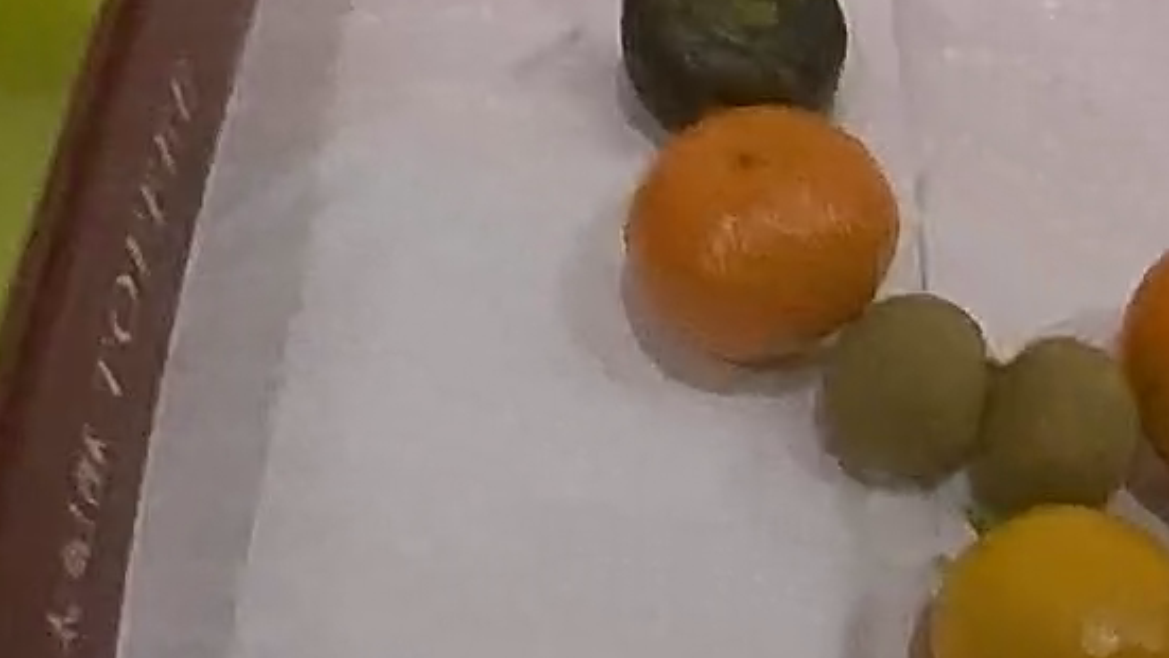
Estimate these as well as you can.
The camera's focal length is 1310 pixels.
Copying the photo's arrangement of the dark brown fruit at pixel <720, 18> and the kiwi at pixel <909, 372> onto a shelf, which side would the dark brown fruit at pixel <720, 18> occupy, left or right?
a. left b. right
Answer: a
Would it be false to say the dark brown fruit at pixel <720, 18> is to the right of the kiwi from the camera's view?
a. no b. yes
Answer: b
